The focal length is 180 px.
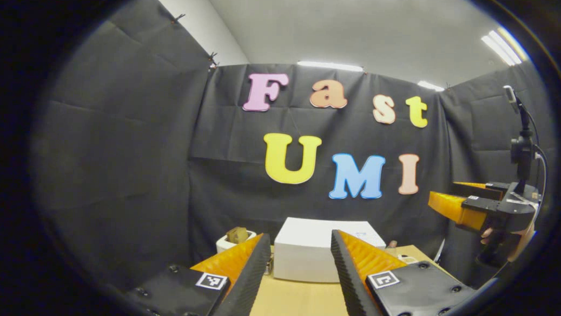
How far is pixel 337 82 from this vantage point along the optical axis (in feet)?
3.63

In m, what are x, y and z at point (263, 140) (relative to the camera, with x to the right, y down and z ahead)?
(-0.108, -0.121, 1.063)

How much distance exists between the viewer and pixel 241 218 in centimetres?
97.9

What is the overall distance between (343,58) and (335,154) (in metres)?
2.46

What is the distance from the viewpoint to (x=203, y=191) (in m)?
1.00

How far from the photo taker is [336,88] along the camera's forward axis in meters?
1.10

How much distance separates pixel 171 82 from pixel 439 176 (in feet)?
6.54

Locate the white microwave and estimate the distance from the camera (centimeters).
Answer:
(306, 258), 55.7 centimeters

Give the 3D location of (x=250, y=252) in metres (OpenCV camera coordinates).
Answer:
(-0.025, 0.081, 0.112)

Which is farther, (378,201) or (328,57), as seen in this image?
(328,57)

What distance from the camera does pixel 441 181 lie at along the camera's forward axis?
2.836ft

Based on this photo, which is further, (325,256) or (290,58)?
(290,58)

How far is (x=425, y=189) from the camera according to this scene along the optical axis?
3.032 feet

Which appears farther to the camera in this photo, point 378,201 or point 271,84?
point 271,84

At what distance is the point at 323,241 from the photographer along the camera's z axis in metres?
0.58

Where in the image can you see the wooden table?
(292, 310)

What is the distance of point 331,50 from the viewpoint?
224.7 centimetres

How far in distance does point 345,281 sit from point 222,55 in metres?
2.75

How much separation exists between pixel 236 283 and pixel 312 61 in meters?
3.39
